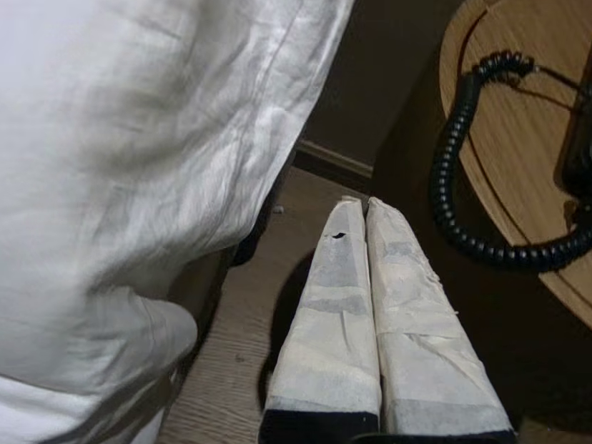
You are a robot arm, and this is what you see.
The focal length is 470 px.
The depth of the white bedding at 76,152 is 19 cm.
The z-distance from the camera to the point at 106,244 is 20 cm.
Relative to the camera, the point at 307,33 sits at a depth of 29 cm.
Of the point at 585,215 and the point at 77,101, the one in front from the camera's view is the point at 77,101.
